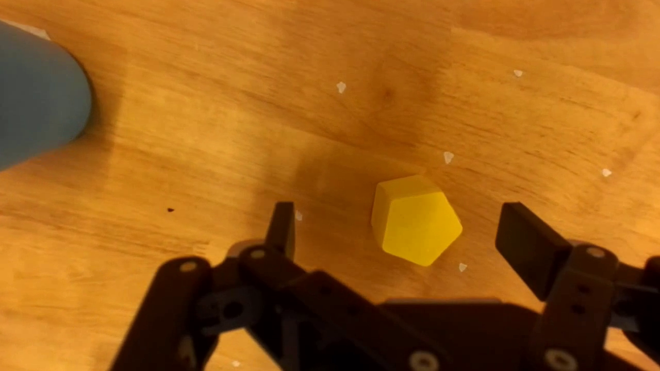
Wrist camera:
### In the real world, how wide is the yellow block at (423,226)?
5.1cm

